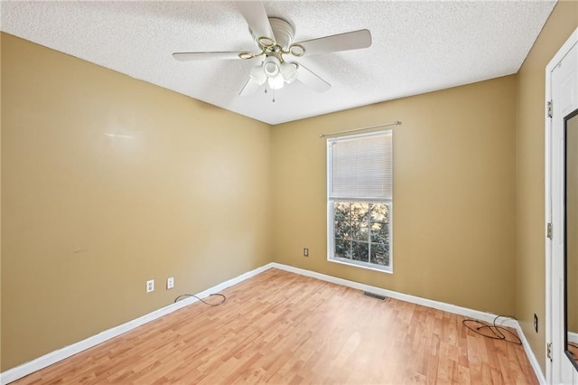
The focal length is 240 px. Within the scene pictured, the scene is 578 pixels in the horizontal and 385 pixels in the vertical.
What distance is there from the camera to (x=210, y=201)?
3111mm

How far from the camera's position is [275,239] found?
4.09 m

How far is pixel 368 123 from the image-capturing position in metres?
3.11

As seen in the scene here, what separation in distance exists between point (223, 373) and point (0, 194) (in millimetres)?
2036

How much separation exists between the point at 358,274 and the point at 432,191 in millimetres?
1430

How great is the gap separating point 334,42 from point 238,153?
235 cm

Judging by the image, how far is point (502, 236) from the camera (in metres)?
2.32

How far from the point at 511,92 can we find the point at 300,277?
3.31 meters

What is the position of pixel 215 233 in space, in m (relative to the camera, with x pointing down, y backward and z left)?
(0.55, -3.16, 0.99)

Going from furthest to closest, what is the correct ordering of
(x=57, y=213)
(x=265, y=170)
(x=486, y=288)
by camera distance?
(x=265, y=170), (x=486, y=288), (x=57, y=213)

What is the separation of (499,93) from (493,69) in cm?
30

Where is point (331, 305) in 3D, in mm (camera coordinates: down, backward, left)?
(1326, -2760, -502)

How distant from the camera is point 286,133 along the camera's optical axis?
3932 millimetres

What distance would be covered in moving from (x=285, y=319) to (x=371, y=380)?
3.33 ft

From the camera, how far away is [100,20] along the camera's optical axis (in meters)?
1.56

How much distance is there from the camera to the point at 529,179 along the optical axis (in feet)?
6.22

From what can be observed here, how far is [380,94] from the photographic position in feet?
9.08

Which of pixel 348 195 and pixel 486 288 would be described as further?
pixel 348 195

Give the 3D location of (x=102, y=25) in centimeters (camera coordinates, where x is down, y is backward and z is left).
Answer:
(-114, -161, 127)

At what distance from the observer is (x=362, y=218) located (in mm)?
3299

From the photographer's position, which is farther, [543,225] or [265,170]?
[265,170]

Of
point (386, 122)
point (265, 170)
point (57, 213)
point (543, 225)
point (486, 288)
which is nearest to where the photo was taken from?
point (543, 225)

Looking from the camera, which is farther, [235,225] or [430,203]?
[235,225]
